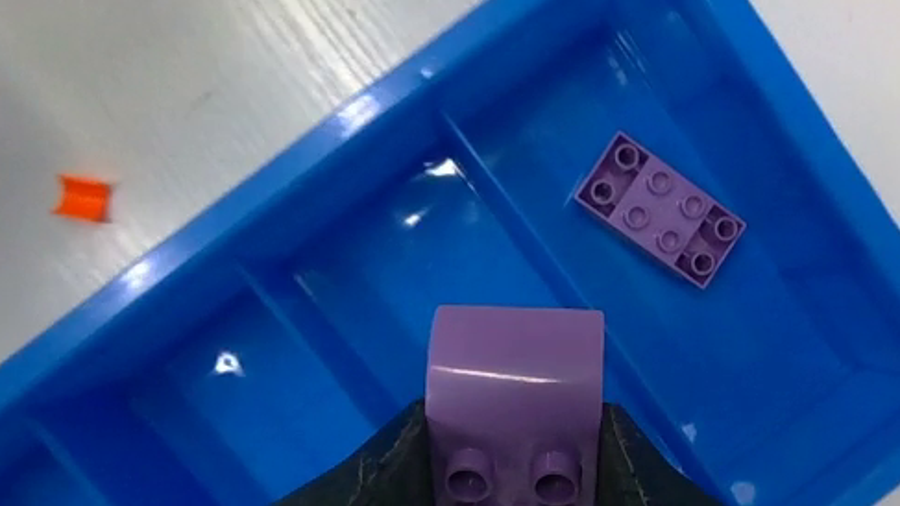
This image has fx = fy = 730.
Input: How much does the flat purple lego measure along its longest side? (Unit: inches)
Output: 2.5
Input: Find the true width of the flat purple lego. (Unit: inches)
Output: 1.3
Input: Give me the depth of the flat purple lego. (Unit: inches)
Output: 11.1
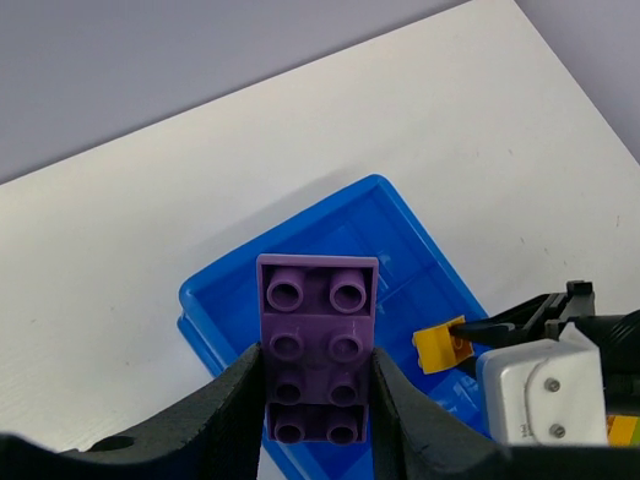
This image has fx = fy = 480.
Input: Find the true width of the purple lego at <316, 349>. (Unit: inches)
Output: 1.2
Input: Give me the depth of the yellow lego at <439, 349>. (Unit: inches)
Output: 13.9
